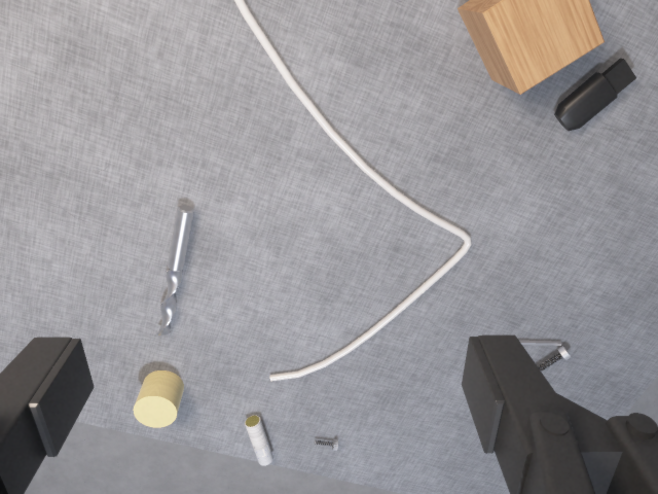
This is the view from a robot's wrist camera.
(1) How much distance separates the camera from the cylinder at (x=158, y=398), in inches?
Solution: 16.2 inches.
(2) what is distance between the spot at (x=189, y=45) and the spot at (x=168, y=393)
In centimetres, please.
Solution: 26.5 centimetres.
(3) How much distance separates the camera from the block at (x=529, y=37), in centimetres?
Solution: 28.3 centimetres.
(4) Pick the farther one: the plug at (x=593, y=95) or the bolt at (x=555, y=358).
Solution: The bolt.
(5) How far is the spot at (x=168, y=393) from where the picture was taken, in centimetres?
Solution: 41.8 centimetres.
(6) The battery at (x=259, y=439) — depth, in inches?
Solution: 18.2 inches.
